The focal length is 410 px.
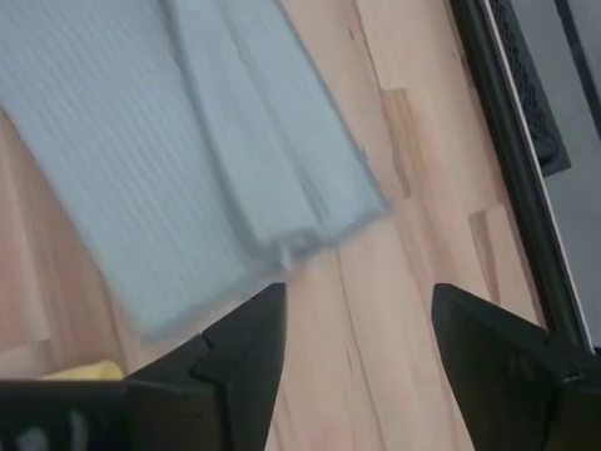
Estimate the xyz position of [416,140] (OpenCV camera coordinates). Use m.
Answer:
(0.096, -0.070, 0.332)

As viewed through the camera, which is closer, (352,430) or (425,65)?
(352,430)

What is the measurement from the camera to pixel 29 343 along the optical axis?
0.24 m

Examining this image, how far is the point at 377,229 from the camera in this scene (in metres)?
0.31

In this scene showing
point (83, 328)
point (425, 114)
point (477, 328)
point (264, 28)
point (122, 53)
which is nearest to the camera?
point (477, 328)

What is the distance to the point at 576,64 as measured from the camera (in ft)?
5.17

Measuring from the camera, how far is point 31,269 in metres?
0.25

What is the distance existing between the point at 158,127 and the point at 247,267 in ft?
0.37

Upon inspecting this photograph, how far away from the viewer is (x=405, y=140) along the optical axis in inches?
12.97

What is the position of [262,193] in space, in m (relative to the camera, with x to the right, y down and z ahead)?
(-0.027, -0.023, 0.291)

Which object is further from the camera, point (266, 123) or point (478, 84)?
point (478, 84)

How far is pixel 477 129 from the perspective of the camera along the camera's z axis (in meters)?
0.35

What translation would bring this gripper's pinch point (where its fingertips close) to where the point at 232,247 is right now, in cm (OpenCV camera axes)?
(-6.2, -0.4, 17.2)

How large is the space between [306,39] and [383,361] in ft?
0.83

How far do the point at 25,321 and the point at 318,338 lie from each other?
18.0cm

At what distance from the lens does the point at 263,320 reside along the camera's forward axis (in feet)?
0.27

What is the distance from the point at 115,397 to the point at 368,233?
0.28 metres

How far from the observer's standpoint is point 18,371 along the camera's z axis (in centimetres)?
23.8

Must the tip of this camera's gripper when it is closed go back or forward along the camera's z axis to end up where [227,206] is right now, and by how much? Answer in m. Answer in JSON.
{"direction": "forward", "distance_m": 0.175}

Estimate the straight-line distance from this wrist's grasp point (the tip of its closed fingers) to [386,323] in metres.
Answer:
0.21

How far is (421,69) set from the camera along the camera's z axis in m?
0.34

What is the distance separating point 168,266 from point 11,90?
143 mm

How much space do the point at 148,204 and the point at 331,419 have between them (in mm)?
191

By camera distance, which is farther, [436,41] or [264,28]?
[436,41]

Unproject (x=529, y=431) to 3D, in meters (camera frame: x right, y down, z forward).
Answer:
(0.037, 0.033, 0.063)

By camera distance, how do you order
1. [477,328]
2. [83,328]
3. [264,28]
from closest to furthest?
[477,328], [83,328], [264,28]

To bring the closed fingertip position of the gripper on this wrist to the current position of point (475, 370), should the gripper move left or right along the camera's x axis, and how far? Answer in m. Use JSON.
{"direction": "right", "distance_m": 0.019}
